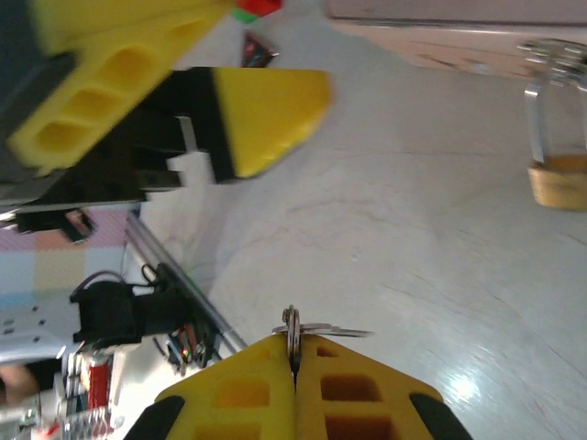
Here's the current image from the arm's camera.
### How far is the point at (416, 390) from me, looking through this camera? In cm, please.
6.4cm.

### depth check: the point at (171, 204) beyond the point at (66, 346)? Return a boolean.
True

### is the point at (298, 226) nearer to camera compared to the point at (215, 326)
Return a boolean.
True

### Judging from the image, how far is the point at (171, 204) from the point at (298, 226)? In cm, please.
31.7cm.

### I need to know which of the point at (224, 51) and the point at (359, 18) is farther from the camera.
The point at (224, 51).

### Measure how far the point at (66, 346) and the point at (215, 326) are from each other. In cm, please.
17.1cm.

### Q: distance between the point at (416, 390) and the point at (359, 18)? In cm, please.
17.7cm.

